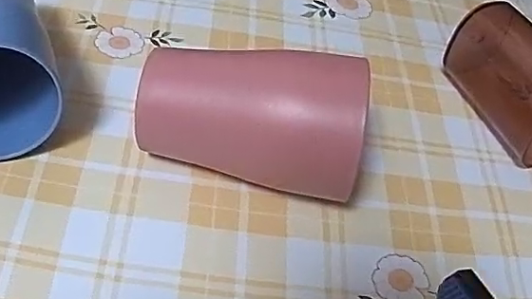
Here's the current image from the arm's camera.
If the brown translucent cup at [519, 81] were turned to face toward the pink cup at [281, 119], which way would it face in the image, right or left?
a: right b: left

b

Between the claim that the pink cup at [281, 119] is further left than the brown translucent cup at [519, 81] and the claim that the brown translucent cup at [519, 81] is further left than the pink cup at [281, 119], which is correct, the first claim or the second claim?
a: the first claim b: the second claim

a

